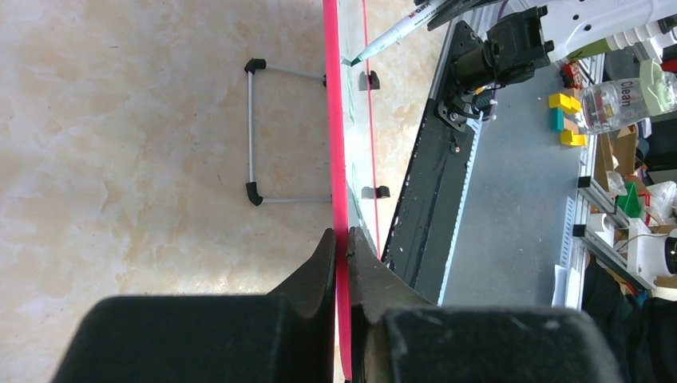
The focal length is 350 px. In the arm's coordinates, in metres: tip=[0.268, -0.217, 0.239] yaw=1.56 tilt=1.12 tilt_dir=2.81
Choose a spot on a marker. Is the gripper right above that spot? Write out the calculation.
Marker: pixel (393, 32)
Going straight down, the gripper lands at: (219, 240)
Gap right in the picture: about 0.052 m
Gap up in the picture: about 0.128 m
Picture right, in the arm's axes = (cos(yaw), sin(yaw)) = (cos(1.56), sin(1.56)) = (0.011, 1.000)
Picture up, in the arm's axes = (-sin(yaw), cos(yaw)) = (-1.000, 0.011)
Move = gap right * picture right + gap up * picture up = 0.052 * (0.011, 1.000) + 0.128 * (-1.000, 0.011) = (-0.127, 0.053) m
Target = tip + move = (0.268, -0.217) + (-0.127, 0.053) = (0.141, -0.164) m
Distance to move = sqrt((-0.127)^2 + 0.053^2) = 0.138 m
Lined up (within 0.02 m)? 0.138 >= 0.02, so no
